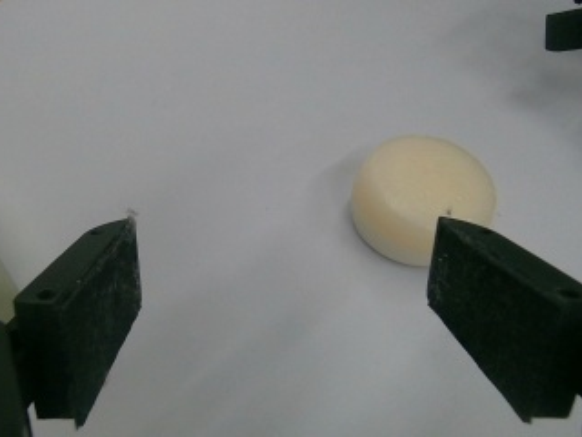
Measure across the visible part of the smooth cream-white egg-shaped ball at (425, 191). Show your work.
True span ≈ 6.7 cm
Edge pixels: (361, 234), (473, 159)
Span in pixels = √((473 − 361)² + (234 − 159)²) = 135 px
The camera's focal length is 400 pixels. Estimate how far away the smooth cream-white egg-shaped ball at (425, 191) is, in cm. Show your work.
Depth = focal length × true span ÷ span in pixels = 400 × 6.7 ÷ 135 = 19.9 cm
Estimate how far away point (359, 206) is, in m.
0.194
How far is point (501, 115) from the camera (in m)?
0.267
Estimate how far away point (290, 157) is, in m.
0.240
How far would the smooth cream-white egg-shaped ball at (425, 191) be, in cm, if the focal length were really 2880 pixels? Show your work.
Depth = focal length × true span ÷ span in pixels = 2880 × 6.7 ÷ 135 = 142.9 cm
